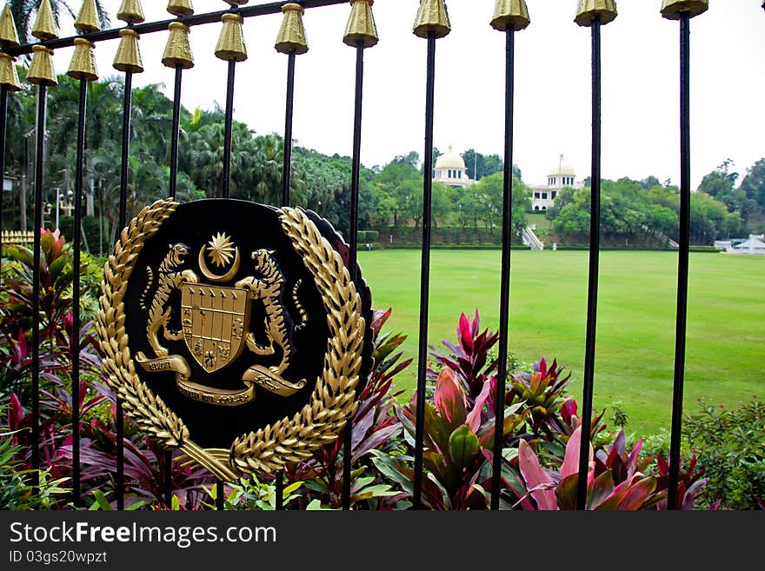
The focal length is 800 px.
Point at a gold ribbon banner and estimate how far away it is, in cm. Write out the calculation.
Position in the image: (195, 387)
Edge pixels: (136, 357), (251, 401)
Span in pixels = √((251 − 136)² + (401 − 357)²) = 123 px
Real span ≈ 33.6 cm
Depth = focal length × real span ÷ span in pixels = 800 × 33.6 ÷ 123 = 218.5 cm
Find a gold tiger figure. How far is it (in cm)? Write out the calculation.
Position in the image: (163, 295)
Edge pixels: (156, 355), (177, 243)
Span in pixels = √((177 − 156)² + (355 − 243)²) = 114 px
Real span ≈ 31.4 cm
Depth = focal length × real span ÷ span in pixels = 800 × 31.4 ÷ 114 = 220.4 cm
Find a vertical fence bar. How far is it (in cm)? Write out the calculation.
Position in the image: (681, 259)
Edge pixels: (674, 506), (684, 12)
Span in pixels = √((684 − 674)² + (506 − 12)²) = 494 px
Real span ≈ 112.4 cm
Depth = focal length × real span ÷ span in pixels = 800 × 112.4 ÷ 494 = 182.0 cm
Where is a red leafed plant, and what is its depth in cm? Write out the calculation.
Position in the image: (600, 480)
Edge pixels: (522, 473), (664, 492)
Span in pixels = √((664 − 522)² + (492 − 473)²) = 143 px
Real span ≈ 37.9 cm
Depth = focal length × real span ÷ span in pixels = 800 × 37.9 ÷ 143 = 212.0 cm
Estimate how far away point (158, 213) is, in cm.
220.0
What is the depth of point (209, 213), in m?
2.128
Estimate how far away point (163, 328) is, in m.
2.213
